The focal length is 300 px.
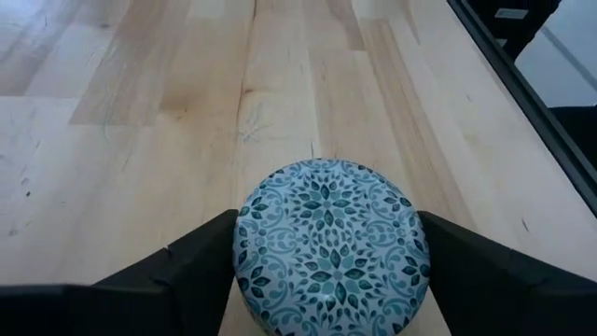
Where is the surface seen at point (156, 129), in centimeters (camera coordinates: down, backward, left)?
(-2.2, -16.1, 7.8)

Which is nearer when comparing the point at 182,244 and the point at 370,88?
the point at 182,244

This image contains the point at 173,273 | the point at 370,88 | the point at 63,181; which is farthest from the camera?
the point at 370,88

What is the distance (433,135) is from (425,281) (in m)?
0.112

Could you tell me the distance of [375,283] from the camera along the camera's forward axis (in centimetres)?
8.6

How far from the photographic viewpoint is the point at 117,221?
0.131 meters

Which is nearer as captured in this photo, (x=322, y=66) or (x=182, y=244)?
(x=182, y=244)

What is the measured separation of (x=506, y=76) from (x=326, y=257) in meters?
0.215

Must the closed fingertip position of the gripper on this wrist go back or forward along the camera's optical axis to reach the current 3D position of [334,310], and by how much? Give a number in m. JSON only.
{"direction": "back", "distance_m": 0.029}

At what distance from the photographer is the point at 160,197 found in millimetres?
140

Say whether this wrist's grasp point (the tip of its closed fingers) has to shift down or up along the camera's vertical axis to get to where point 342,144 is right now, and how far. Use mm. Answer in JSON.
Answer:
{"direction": "up", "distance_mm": 34}

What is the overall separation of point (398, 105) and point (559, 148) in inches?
3.89

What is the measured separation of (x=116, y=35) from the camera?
20.2 centimetres

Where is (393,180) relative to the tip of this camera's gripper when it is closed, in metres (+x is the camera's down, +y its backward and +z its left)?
(-0.014, -0.048, -0.038)

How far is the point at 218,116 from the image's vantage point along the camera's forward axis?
171 millimetres

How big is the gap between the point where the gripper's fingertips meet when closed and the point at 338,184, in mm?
15

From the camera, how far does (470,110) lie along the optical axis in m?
0.194

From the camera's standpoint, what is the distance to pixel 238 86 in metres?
0.186

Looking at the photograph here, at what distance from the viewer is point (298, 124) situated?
0.569 feet

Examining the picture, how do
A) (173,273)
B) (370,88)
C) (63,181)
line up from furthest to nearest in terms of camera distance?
(370,88), (63,181), (173,273)

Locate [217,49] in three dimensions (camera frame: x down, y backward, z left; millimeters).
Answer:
(-83, -205, 57)

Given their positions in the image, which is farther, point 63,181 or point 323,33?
point 323,33

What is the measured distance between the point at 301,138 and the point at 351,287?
0.098 metres

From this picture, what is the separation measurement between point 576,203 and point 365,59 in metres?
0.151

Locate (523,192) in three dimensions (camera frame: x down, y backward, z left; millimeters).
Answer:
(12, -161, -120)

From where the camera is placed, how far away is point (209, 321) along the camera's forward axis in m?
0.080

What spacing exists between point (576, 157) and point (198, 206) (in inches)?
8.43
